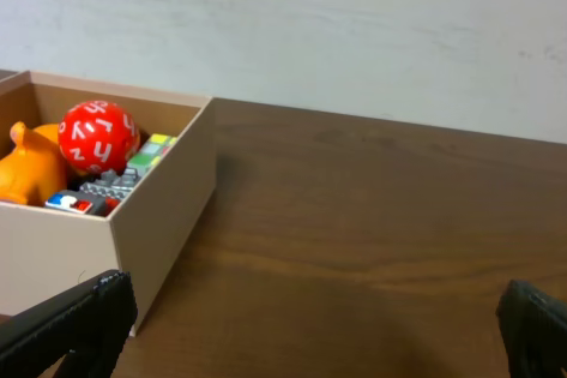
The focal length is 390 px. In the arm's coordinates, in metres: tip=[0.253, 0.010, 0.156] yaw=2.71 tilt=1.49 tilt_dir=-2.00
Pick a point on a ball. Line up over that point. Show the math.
Ball: at (98, 135)
Going straight down, the gripper lands: below the image
Offset right in the image ≈ -0.172 m
Offset up in the image ≈ 0.218 m
Image right, in the arm's axes = (cos(yaw), sin(yaw)) = (cos(2.71), sin(2.71)) = (-0.908, 0.418)
Image up, in the arm's axes = (-sin(yaw), cos(yaw)) = (-0.418, -0.908)
Move = offset right × image right + offset up × image up = -0.172 × (-0.908, 0.418) + 0.218 × (-0.418, -0.908) = (0.065, -0.270) m
Target = tip + move = (0.253, 0.010) + (0.065, -0.270) = (0.318, -0.260) m
Length of the move = √(0.065² + (-0.270)²) = 0.278 m
Lined up to begin with (within 0.02 m)? 0.278 ≥ 0.02, so no
